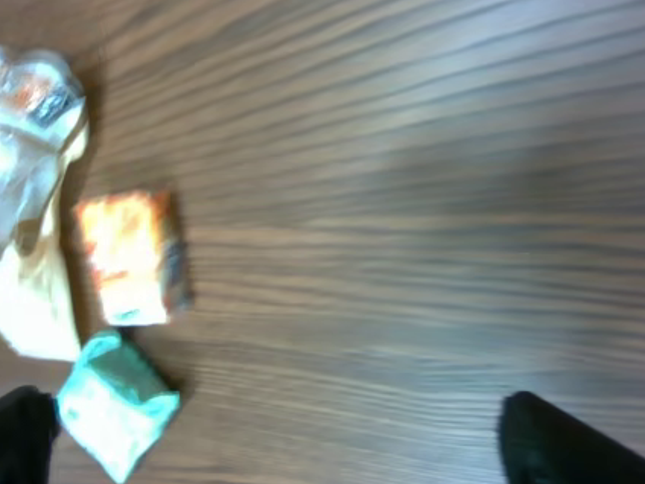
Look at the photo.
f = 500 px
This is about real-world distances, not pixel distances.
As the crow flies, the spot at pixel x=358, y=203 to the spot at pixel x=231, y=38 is 101 mm.
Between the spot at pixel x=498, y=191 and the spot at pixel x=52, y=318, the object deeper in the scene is the spot at pixel x=52, y=318.
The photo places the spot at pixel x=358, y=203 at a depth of 239 mm.
